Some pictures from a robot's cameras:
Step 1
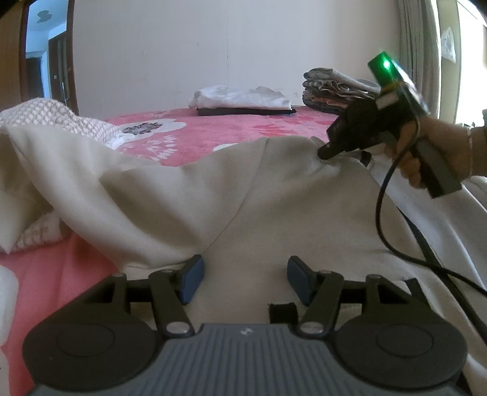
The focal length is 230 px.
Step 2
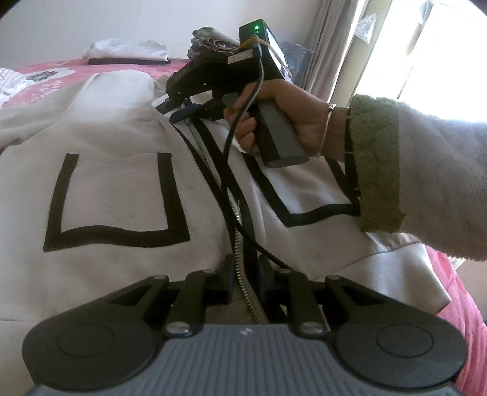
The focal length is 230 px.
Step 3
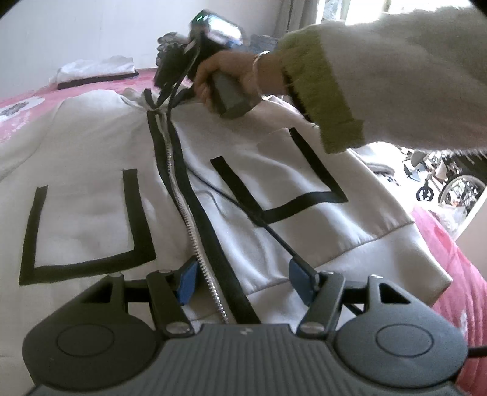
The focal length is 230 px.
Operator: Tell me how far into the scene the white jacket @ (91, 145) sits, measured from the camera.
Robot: 24.1 cm
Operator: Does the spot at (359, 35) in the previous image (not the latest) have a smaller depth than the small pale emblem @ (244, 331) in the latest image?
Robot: nope
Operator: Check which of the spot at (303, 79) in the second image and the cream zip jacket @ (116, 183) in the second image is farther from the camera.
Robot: the spot at (303, 79) in the second image
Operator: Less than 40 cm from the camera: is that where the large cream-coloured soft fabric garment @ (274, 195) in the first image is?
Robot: yep
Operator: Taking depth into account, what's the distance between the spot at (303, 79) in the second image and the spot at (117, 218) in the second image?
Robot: 179.7 cm
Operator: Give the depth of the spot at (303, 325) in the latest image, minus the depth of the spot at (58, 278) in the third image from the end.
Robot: -7.1 cm
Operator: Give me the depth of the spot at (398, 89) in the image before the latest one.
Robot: 166.0 cm
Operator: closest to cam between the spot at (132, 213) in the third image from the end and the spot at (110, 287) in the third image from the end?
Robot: the spot at (110, 287) in the third image from the end
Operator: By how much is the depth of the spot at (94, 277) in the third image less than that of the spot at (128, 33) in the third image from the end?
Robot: 95.3 cm
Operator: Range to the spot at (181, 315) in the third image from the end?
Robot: 6.7 cm
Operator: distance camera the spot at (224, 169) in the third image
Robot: 24.1 cm
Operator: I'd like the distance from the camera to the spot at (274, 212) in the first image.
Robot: 18.6 cm
